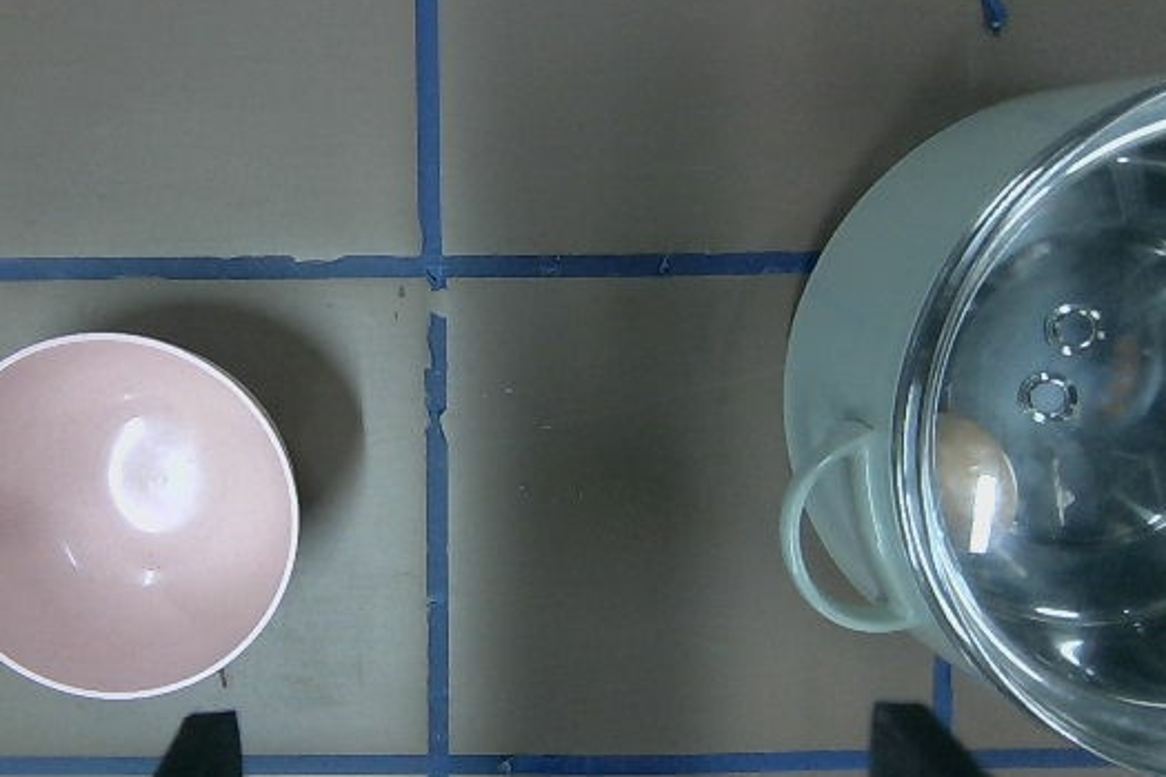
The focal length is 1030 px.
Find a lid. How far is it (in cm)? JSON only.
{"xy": [1036, 411], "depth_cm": 43.4}
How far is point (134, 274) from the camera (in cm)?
46.4
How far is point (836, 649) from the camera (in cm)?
48.5
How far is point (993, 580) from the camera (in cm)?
42.6
